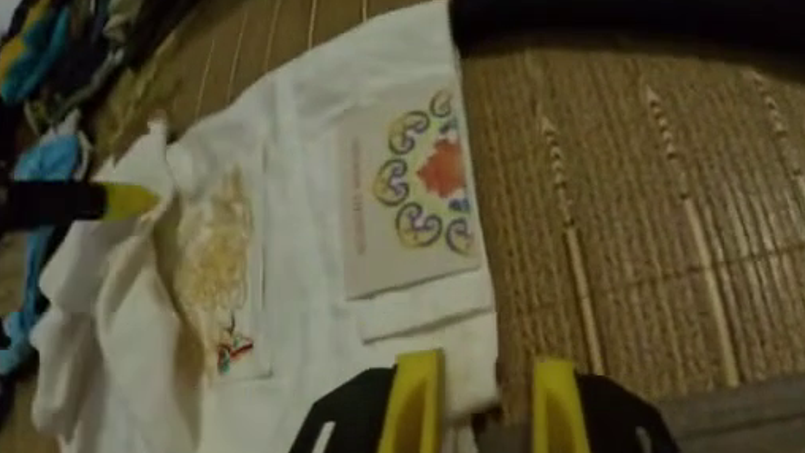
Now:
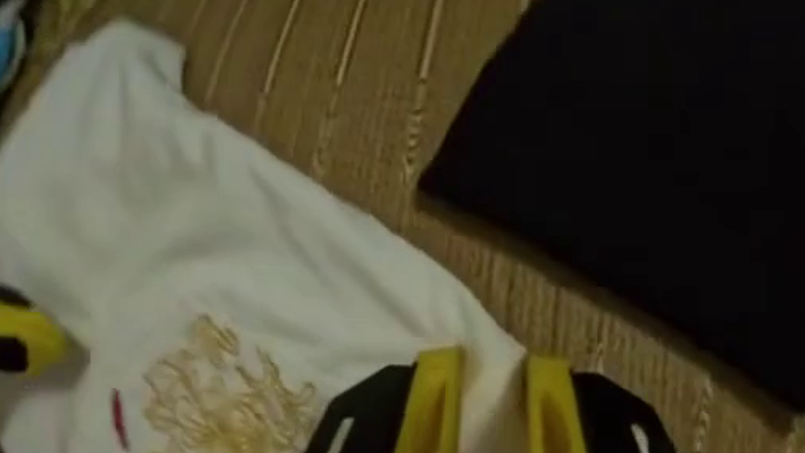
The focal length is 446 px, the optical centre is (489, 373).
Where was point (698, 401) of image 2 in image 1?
[755, 90]
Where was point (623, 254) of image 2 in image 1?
[624, 0]
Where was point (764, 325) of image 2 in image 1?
[770, 3]
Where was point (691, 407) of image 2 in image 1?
[752, 96]
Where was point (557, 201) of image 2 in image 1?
out of view
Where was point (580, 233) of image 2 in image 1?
[583, 2]
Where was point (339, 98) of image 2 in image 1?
hidden
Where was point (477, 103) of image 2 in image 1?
out of view
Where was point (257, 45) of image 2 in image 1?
[294, 33]
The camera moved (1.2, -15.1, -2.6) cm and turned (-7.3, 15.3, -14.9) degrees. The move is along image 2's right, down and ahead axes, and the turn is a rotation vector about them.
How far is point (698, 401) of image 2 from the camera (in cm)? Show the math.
Same point in image 1: (755, 90)
Lens distortion: too large to triangulate
Depth ≈ 22.4 cm
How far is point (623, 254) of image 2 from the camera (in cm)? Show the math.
Same point in image 1: (624, 0)
Lens distortion: too large to triangulate
Depth ≈ 21.0 cm
